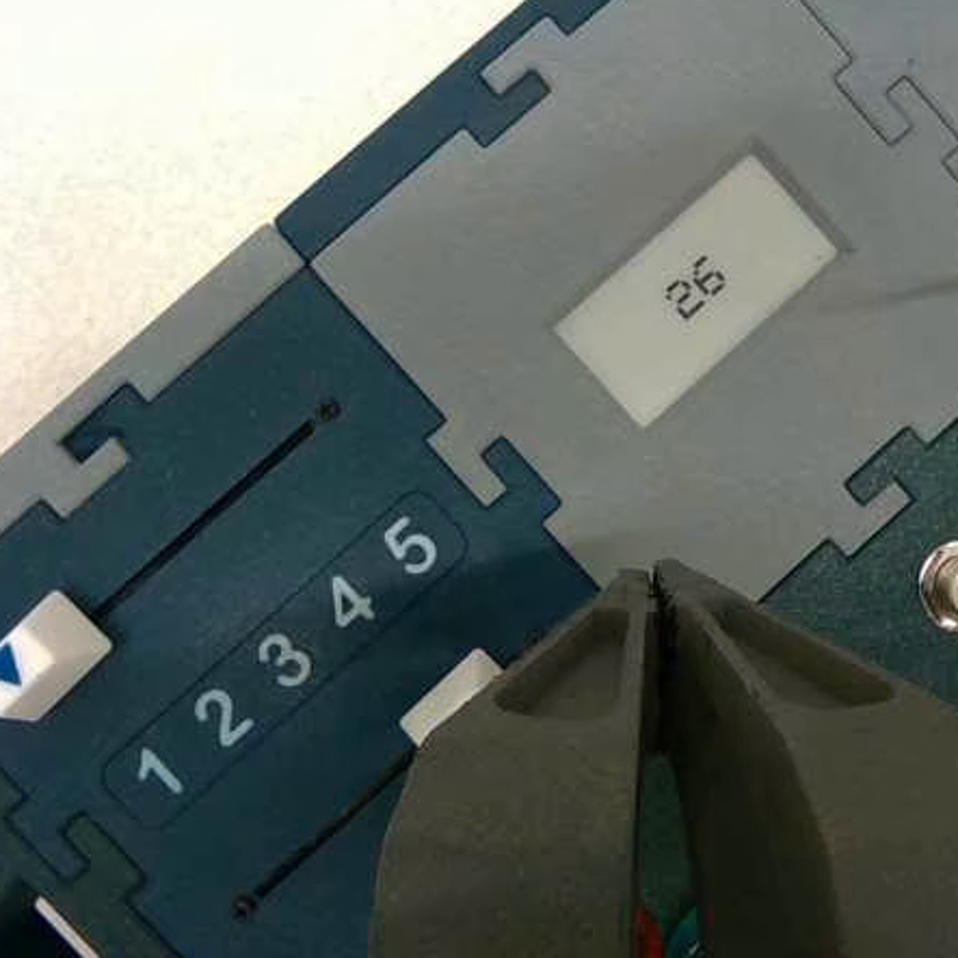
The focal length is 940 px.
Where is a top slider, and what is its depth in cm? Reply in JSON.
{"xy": [35, 654], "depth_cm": 14.9}
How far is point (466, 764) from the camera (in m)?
0.078
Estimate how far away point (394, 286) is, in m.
0.167
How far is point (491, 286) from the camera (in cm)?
16.8
